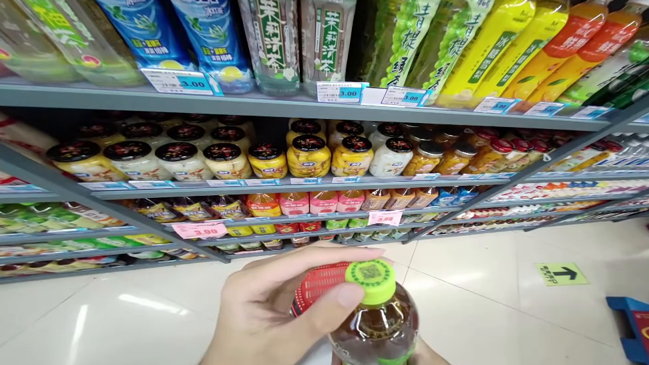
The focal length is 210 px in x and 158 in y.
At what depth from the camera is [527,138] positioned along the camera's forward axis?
568mm

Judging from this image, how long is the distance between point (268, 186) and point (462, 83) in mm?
496

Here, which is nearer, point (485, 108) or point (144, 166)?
point (485, 108)

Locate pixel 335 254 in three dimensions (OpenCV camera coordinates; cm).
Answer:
(0.7, 5.8, 12.7)

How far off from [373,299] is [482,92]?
457mm

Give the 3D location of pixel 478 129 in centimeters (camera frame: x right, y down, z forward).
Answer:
(45.0, -20.4, 57.2)

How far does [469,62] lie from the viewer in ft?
0.99

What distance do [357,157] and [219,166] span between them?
0.31 metres

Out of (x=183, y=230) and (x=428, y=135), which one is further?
(x=183, y=230)

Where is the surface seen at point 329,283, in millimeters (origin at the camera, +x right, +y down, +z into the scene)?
(36, 784, 1221)

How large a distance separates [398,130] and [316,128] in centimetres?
21.4

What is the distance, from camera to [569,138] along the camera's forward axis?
0.58 meters

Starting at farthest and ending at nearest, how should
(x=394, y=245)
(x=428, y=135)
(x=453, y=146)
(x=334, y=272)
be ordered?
(x=394, y=245) → (x=334, y=272) → (x=428, y=135) → (x=453, y=146)

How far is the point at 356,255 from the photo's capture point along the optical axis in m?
0.13

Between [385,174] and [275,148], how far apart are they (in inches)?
11.82

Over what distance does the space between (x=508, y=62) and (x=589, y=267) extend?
255.4 centimetres

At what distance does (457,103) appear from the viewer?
358 mm

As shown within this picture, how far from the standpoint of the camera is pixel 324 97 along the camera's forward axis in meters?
0.34

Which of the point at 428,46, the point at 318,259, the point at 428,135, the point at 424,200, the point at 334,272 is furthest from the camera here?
the point at 334,272

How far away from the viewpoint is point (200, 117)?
1.905 ft

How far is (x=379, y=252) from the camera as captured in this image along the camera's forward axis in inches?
5.09

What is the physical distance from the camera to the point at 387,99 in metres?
0.34
